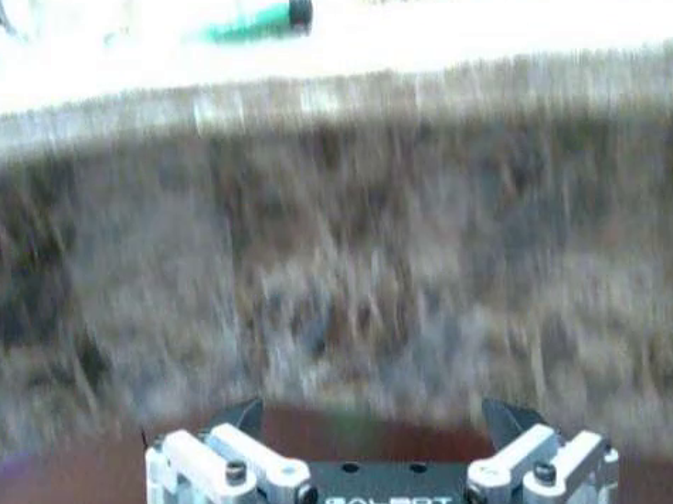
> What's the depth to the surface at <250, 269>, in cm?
It's roughly 47.3 cm from the lens.
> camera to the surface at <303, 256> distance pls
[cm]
That's 46.2 cm.
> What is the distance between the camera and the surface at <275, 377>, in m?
Maybe 0.497 m.
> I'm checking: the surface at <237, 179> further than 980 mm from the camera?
nope
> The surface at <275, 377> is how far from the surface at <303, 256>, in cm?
10.8 cm or so.
